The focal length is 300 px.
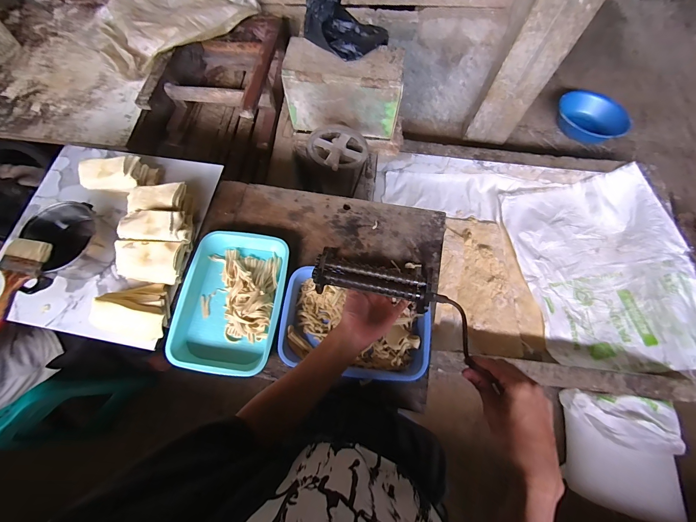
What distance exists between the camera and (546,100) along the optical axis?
6.596 feet

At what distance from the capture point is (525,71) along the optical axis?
1394mm

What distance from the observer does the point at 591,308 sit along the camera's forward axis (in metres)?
1.483

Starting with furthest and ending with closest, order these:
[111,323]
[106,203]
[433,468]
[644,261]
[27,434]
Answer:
[644,261]
[27,434]
[106,203]
[111,323]
[433,468]

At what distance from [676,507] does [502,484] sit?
1.529 metres

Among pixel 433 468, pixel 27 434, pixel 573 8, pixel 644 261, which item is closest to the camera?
pixel 433 468

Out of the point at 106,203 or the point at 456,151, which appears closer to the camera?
the point at 106,203

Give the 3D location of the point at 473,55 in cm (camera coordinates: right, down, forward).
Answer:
(61.8, -101.3, 148.9)

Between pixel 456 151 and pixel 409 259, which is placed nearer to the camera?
pixel 409 259

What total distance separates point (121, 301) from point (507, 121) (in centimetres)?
187.3

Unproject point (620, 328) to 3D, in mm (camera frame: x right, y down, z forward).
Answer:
(1299, 320, 1441)

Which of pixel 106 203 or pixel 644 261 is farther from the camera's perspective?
pixel 644 261

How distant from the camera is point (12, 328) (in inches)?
35.74

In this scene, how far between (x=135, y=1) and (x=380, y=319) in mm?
1745

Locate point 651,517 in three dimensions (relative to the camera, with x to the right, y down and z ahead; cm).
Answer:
(121.1, 102.3, 120.7)

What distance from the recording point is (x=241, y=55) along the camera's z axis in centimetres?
138.9

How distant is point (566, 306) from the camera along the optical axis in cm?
147.9

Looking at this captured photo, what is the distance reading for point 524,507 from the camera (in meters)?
0.328

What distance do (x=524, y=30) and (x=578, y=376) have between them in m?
1.446

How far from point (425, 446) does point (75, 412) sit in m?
1.281

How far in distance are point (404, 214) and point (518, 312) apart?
1032 mm

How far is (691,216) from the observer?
4.957ft

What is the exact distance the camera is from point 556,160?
5.096 ft
